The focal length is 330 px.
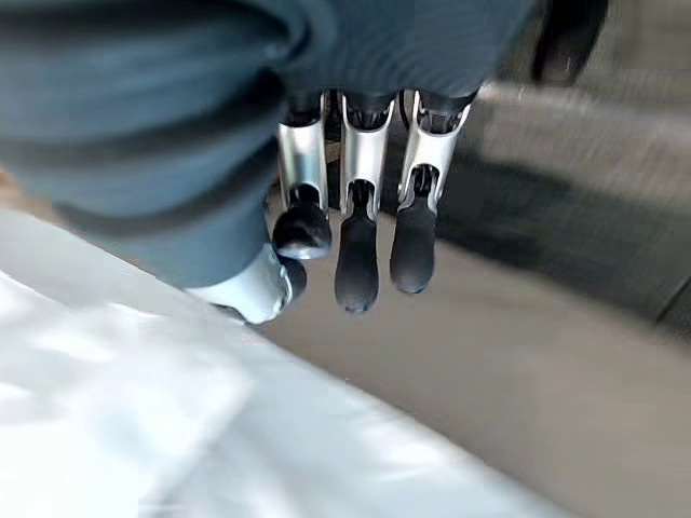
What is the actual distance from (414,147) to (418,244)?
0.118ft

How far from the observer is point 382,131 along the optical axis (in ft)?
0.382

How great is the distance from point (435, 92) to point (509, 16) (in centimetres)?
1.8

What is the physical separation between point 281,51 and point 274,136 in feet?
0.066

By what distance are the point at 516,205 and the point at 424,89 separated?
1.757 feet

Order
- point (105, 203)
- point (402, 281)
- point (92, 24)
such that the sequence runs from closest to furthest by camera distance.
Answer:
point (92, 24), point (105, 203), point (402, 281)

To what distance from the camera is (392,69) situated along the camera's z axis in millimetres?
61

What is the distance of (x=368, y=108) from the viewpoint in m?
0.103

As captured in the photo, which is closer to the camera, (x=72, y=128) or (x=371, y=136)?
(x=72, y=128)

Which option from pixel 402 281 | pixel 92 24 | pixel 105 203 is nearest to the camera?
pixel 92 24

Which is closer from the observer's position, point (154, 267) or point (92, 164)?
point (92, 164)

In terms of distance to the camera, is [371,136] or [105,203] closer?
[105,203]

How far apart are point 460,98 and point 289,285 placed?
75 millimetres

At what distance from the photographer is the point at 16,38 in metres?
0.036

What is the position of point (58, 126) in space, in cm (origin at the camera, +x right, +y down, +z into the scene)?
(-4.0, -2.1, 4.7)

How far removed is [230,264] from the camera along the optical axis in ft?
0.276

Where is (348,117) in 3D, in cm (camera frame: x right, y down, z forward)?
(0.4, -5.4, 11.3)

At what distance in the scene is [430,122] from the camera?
0.353 ft

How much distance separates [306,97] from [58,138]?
6.9cm

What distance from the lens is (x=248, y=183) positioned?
0.068 m

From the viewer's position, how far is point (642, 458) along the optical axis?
24.8 cm

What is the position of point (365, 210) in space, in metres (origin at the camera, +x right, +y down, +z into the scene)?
(0.012, -0.024, 0.131)

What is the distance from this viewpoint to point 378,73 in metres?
0.062
